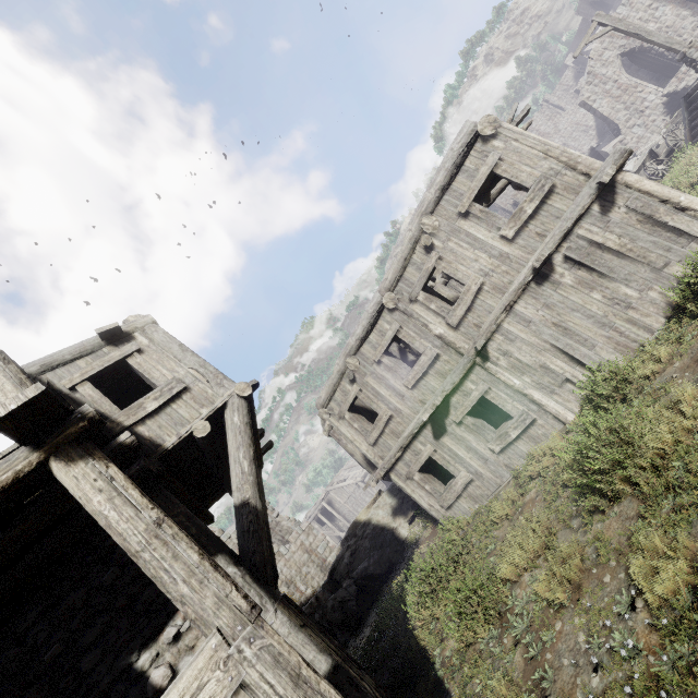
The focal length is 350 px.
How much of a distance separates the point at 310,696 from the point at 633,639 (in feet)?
10.3

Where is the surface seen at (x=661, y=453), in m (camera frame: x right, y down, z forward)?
(4.07, 1.36, 4.55)

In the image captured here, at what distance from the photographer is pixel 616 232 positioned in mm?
6941

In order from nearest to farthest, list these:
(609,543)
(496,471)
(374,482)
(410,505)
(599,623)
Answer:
(599,623)
(609,543)
(496,471)
(374,482)
(410,505)

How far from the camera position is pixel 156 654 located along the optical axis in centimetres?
443

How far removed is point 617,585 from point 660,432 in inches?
82.9

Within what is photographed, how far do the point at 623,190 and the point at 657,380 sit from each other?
145 inches

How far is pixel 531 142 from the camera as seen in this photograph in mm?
7227

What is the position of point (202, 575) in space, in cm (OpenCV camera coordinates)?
(-133, 205, 317)

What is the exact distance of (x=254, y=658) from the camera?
283cm

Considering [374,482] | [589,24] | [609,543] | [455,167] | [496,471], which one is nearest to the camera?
[609,543]

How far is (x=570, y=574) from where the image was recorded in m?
4.57

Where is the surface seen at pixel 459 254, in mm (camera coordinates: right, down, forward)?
(2666, -2272, 8406)

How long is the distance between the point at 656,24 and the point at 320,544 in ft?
135

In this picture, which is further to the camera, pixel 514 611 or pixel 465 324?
pixel 465 324

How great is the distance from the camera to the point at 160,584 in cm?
315

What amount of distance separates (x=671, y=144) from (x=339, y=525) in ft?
166

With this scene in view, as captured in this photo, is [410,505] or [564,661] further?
[410,505]

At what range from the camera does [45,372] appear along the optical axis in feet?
20.9

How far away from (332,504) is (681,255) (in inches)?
1967

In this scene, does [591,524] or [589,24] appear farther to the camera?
[589,24]

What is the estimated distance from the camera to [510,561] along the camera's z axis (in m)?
5.91

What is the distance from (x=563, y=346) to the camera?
772cm
